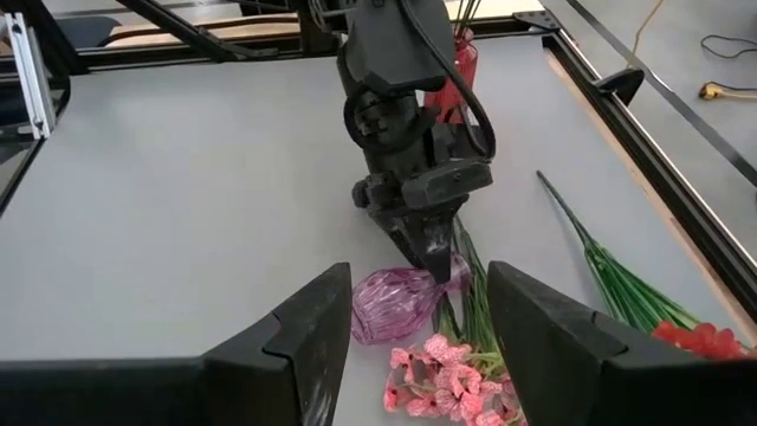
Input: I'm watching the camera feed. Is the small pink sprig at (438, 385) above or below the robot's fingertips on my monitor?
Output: below
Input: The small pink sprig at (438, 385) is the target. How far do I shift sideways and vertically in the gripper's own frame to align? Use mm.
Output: right by 28; down by 158
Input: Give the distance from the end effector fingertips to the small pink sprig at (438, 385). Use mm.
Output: 201
